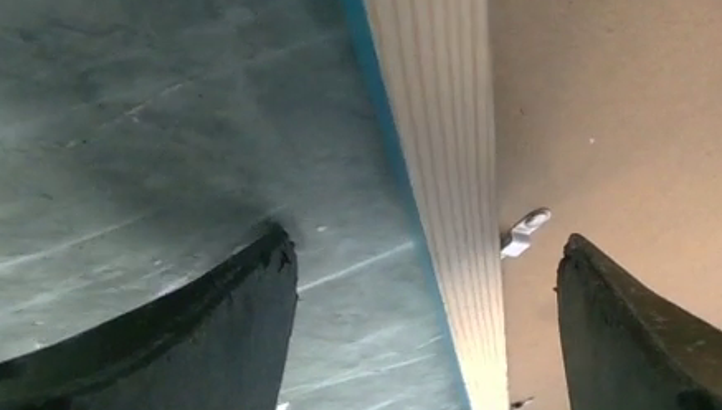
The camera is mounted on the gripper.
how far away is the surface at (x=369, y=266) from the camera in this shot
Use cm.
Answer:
17.9 cm
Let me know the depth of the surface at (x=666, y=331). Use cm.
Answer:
8.8 cm
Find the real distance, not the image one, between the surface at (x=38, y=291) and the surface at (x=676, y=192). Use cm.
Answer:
15.2 cm
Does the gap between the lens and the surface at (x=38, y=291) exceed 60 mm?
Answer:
yes
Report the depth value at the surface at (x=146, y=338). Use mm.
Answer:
92 mm
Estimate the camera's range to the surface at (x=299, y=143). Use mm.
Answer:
128 mm
